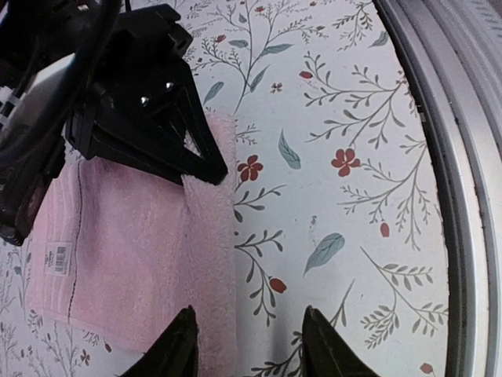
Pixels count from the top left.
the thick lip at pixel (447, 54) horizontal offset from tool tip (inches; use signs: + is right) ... 6.4
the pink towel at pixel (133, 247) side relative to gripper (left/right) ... left
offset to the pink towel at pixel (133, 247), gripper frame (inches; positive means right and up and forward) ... [-3.2, -1.0, 2.9]
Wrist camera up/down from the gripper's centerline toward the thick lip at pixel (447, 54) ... up
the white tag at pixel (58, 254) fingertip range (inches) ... 8.2
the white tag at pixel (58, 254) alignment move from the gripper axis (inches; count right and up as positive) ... [-7.0, -2.3]
